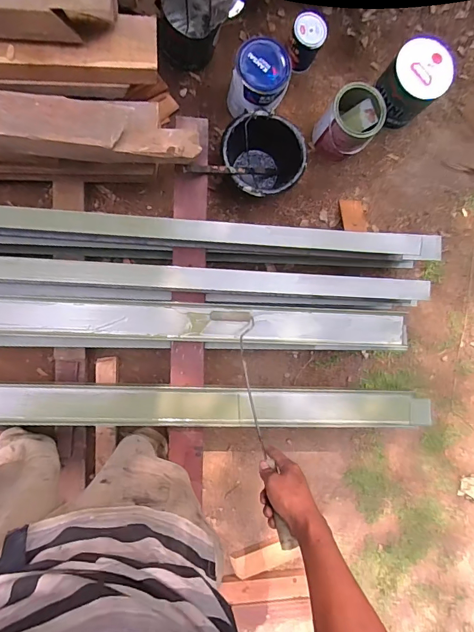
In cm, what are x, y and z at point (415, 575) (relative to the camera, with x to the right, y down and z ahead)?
(62.1, 90.4, 137.5)

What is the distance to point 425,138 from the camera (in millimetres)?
1423

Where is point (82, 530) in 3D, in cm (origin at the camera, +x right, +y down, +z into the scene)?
(-17.8, 24.7, 45.4)

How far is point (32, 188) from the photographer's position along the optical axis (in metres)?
1.226

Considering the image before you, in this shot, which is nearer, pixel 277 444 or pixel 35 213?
pixel 35 213

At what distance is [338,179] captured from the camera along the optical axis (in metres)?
1.367

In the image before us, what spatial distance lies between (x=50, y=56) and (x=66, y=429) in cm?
100.7

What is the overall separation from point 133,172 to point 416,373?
1131 mm

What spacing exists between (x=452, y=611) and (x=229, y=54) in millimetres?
2082

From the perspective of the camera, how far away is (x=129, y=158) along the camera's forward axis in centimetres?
95.6

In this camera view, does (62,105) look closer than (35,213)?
Yes

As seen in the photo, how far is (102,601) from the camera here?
305 mm

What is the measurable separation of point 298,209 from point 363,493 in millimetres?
985

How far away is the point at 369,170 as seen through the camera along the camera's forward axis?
1.373m

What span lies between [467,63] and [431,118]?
281 mm

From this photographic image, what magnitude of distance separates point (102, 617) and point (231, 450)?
101.9 centimetres

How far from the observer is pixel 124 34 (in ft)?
3.350

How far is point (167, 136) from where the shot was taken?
0.965 metres

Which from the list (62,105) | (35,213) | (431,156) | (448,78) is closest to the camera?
(62,105)

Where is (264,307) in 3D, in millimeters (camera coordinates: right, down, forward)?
(75, -24, 1062)

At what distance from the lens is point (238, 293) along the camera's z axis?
3.473 ft

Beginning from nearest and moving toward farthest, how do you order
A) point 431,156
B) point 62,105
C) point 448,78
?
point 62,105 → point 448,78 → point 431,156

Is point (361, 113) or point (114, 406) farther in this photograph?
point (361, 113)
